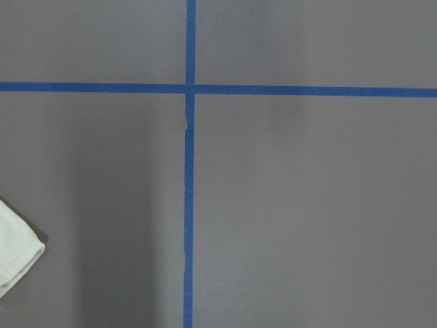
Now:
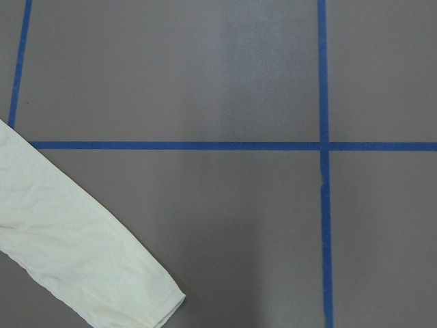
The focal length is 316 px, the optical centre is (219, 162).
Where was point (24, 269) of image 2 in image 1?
out of view
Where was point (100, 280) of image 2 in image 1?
out of view
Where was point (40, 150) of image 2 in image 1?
out of view
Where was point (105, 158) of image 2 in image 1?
out of view
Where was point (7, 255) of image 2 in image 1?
out of view
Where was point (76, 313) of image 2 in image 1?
out of view
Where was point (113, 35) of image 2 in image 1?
out of view
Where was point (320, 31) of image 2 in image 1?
out of view
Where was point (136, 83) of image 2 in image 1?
out of view
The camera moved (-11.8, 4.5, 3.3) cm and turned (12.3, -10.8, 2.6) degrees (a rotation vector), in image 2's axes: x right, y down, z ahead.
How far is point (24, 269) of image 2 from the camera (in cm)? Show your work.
Same point in image 1: out of view, so can't triangulate
Estimated depth: about 34.8 cm
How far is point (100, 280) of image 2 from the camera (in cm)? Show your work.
Same point in image 1: out of view, so can't triangulate
Estimated depth: about 33.1 cm
